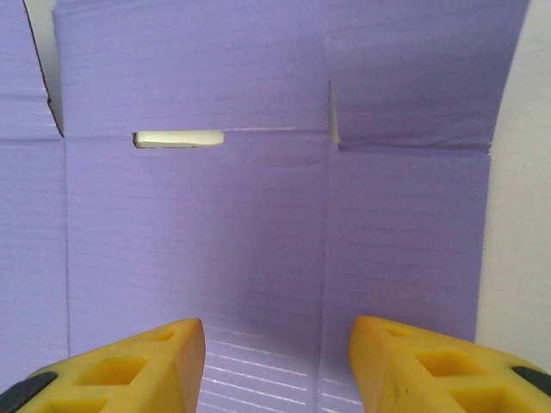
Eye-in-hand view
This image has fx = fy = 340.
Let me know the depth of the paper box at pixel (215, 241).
That's 10.0 cm.
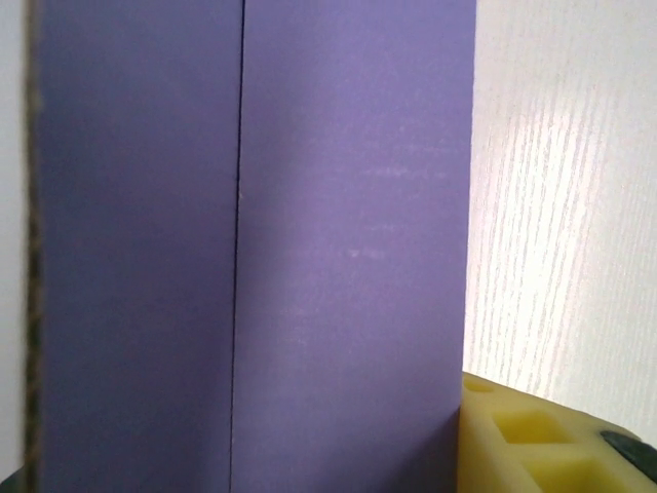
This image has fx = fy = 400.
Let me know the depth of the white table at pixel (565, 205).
That's 18.4 cm.
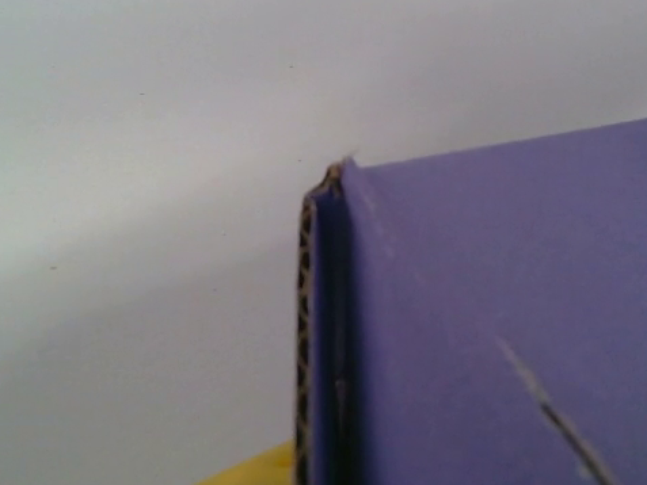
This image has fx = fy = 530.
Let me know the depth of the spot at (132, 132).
That's 21.5 cm.
